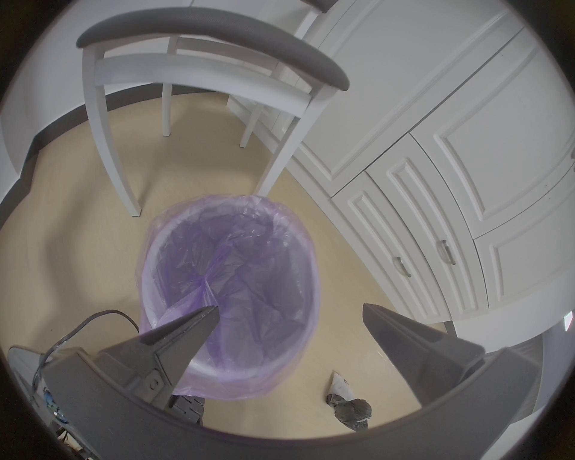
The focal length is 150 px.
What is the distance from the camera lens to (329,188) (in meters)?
0.589

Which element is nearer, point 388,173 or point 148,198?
point 148,198

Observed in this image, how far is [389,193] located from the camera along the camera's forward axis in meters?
0.445

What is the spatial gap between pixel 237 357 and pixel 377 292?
0.704 metres

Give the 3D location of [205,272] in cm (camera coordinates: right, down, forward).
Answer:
(-12.4, 6.3, 21.1)

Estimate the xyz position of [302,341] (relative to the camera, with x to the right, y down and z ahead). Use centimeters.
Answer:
(1.9, 14.1, 17.1)

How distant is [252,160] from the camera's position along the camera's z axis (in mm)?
610

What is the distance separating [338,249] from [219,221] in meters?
0.523

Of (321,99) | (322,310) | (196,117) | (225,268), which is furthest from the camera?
(196,117)

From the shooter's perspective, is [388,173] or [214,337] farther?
[388,173]

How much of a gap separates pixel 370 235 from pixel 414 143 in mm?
361

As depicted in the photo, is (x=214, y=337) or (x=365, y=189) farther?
(x=365, y=189)

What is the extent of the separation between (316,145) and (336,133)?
0.091 metres

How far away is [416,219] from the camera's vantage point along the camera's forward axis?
0.418m

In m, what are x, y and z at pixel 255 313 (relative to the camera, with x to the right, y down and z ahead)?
(-0.042, 0.107, 0.184)

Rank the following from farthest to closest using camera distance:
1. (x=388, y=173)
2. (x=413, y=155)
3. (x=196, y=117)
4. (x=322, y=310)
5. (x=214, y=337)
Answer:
1. (x=196, y=117)
2. (x=322, y=310)
3. (x=388, y=173)
4. (x=413, y=155)
5. (x=214, y=337)

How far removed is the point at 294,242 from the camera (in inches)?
8.82

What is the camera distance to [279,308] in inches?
7.58

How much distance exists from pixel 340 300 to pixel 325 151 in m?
0.547

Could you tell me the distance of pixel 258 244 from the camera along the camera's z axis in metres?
0.243

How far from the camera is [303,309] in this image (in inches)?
7.42

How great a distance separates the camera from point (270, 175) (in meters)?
0.318

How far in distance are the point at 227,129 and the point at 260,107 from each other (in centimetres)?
24.2
